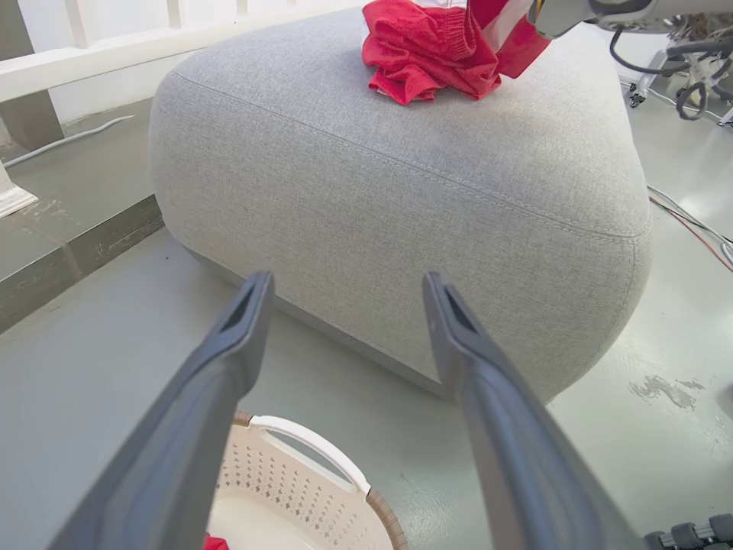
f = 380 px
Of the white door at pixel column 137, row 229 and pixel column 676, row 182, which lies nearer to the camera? I don't see a white door.
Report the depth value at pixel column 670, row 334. 725 mm
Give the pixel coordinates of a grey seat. column 420, row 176
